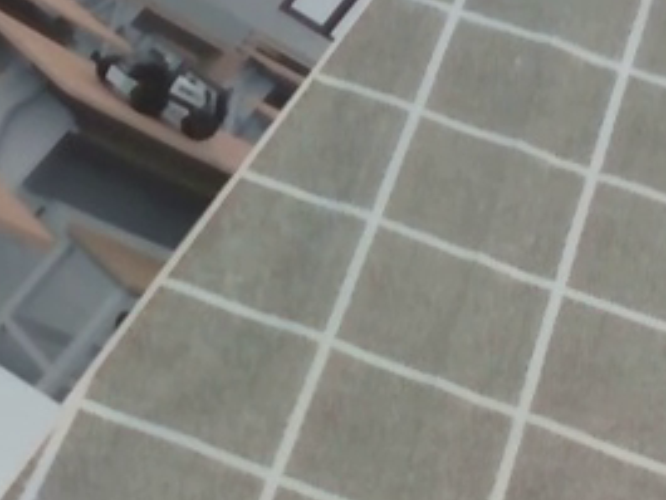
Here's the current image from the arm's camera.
closer to camera: the point at (33, 144) or the point at (571, 1)?
Out of the point at (33, 144) and the point at (571, 1), closest to the camera is the point at (33, 144).

What distance is the point at (270, 237) from the camera at?
The distance between the lens and the point at (270, 237) is 0.379 metres.

So how far away from us is the point at (26, 347) in this picture?
Judging by eye, the point at (26, 347) is 0.344 metres from the camera.

